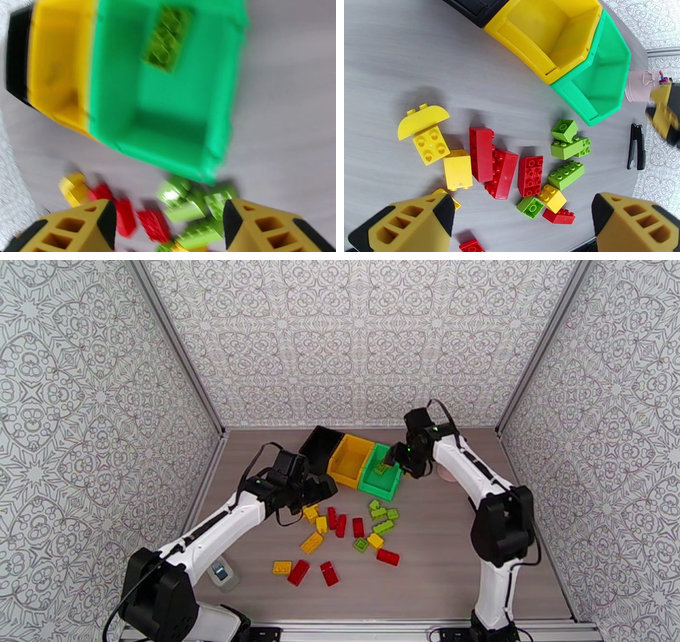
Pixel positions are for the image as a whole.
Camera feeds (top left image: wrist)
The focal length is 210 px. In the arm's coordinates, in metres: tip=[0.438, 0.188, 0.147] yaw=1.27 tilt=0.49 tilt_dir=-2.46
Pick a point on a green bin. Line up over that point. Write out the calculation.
Green bin: pixel (184, 106)
Spot straight below the gripper: (206, 164)
Error right in the image ≈ -0.045 m
Error up in the image ≈ 0.025 m
Image right, in the arm's axes = (cos(yaw), sin(yaw)) = (cos(1.27), sin(1.27)) = (0.296, 0.955)
Image up, in the arm's axes = (-sin(yaw), cos(yaw)) = (-0.955, 0.296)
Move = error right × image right + error up × image up = -0.045 × (0.296, 0.955) + 0.025 × (-0.955, 0.296) = (-0.037, -0.036) m
Target = tip + move = (0.438, 0.188) + (-0.037, -0.036) = (0.401, 0.152) m
Distance to move = √((-0.037)² + (-0.036)²) = 0.052 m
Lined up before the move (within 0.02 m)? 0.052 ≥ 0.02, so no
